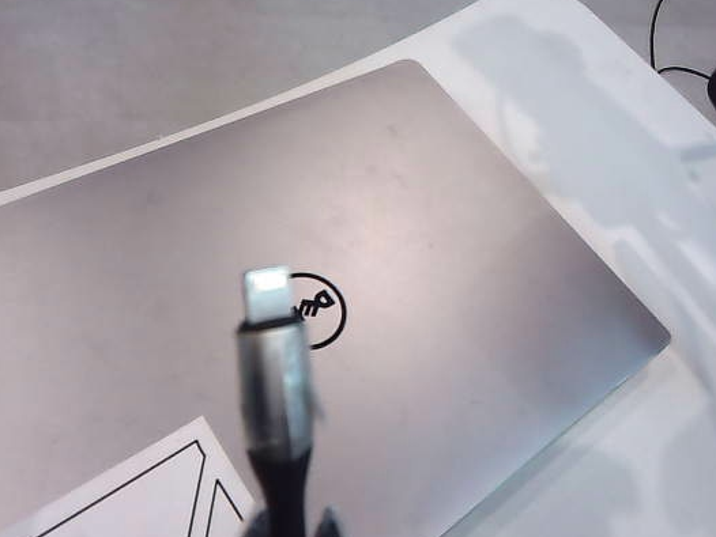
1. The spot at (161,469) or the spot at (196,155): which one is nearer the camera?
The spot at (161,469).
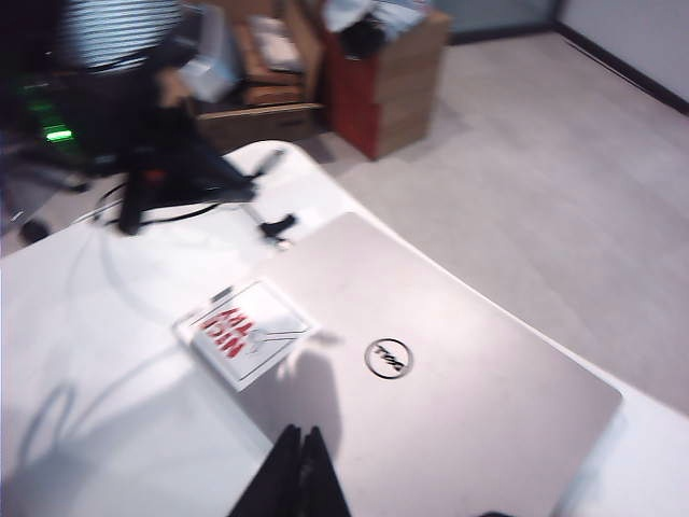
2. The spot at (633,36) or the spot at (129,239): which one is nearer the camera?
The spot at (129,239).
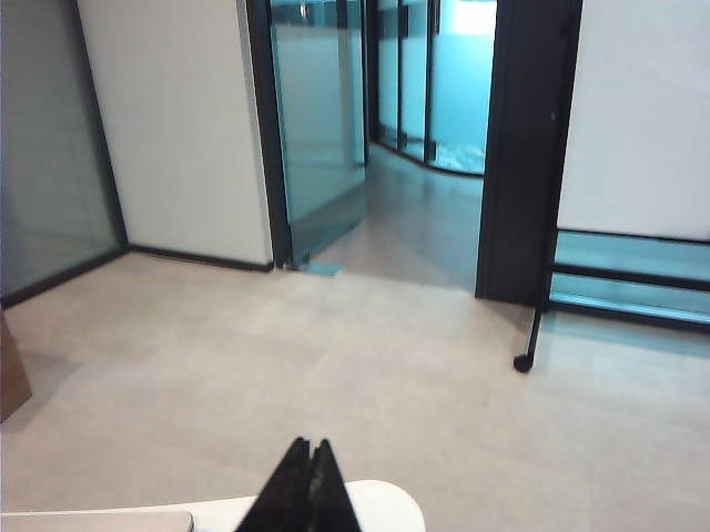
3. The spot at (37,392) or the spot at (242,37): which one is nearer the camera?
The spot at (37,392).
